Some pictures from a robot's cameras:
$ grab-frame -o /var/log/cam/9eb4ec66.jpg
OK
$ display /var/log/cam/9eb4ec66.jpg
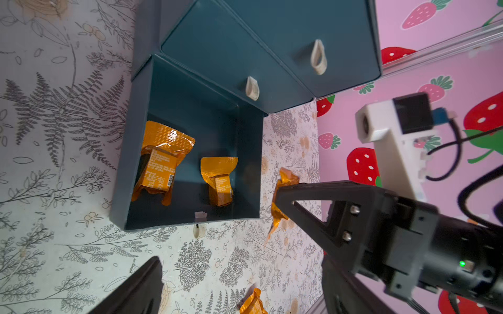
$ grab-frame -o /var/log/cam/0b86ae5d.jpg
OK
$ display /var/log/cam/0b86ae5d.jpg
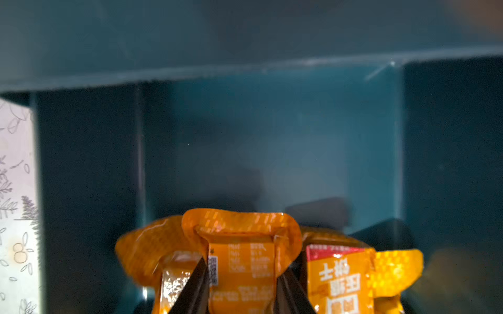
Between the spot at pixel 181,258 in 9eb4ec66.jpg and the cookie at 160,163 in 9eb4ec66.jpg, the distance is twelve centimetres.
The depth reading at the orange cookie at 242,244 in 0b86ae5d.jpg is seven centimetres.
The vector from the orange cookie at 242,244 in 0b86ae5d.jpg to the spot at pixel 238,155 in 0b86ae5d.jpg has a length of five centimetres.
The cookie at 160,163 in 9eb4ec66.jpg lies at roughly twenty centimetres from the camera.
